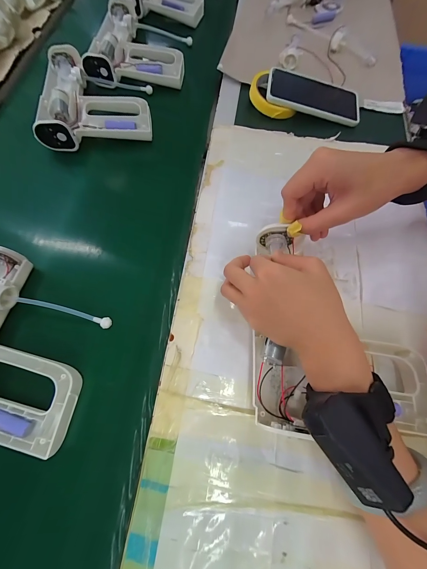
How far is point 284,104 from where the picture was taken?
0.420 metres

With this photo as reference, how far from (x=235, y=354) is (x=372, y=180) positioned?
22.5cm

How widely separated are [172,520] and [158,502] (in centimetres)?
1.9

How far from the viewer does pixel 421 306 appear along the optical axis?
31.7 cm

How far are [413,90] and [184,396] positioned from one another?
90.8 cm

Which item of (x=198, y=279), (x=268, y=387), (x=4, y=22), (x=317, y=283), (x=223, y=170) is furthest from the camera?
(x=4, y=22)

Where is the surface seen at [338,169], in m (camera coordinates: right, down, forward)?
(0.111, -0.102, 0.220)

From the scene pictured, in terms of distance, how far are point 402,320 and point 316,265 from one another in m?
0.182

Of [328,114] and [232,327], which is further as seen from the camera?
[328,114]

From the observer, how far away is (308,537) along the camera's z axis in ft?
0.761

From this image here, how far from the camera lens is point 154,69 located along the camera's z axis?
478 millimetres

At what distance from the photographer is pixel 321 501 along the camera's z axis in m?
0.240

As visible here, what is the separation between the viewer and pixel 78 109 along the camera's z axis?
45.8 cm

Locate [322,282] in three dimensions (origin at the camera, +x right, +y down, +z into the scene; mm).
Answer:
(95, -2, 216)

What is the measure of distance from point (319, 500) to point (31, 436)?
0.297 meters

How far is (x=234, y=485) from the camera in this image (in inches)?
9.64

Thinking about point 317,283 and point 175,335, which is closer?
point 317,283

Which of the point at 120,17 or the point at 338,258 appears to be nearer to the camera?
the point at 338,258

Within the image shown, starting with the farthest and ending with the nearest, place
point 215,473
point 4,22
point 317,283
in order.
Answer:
point 4,22, point 215,473, point 317,283

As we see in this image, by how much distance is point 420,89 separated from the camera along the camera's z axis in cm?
63.6

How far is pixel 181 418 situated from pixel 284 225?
0.239 meters

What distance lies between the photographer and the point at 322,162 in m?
0.220

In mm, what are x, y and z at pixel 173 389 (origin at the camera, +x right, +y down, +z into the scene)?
(-45, 118, 278)
